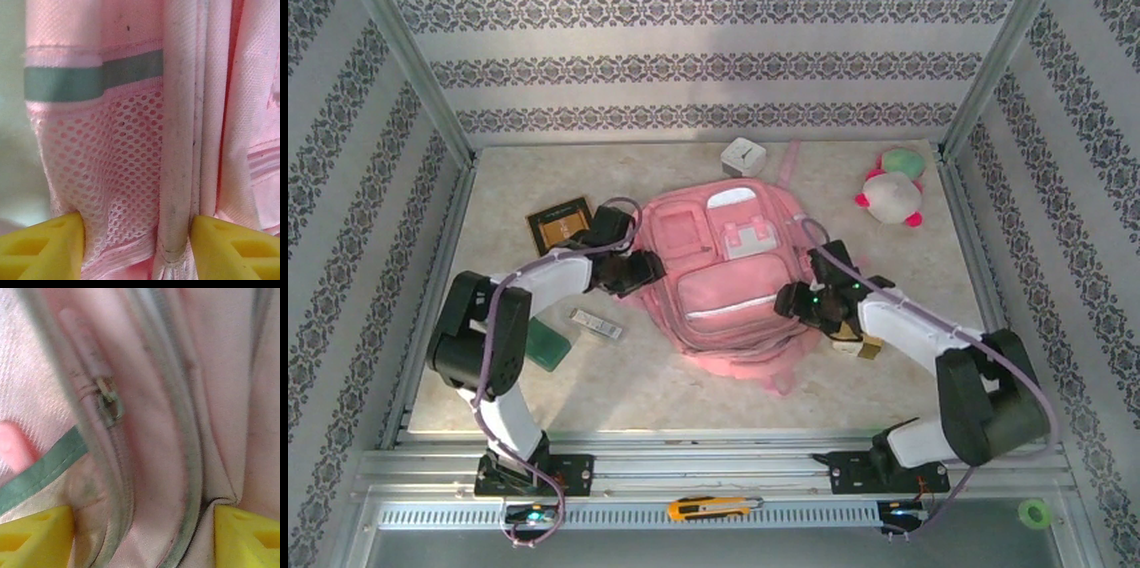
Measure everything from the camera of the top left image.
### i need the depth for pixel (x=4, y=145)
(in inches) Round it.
about 4 in

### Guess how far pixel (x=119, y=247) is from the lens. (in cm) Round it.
about 10 cm

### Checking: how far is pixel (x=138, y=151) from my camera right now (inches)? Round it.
about 3 in

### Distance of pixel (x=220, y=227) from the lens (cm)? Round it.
about 8 cm

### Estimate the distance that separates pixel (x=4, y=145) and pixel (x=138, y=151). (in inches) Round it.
about 2 in

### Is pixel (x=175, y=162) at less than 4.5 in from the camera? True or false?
true

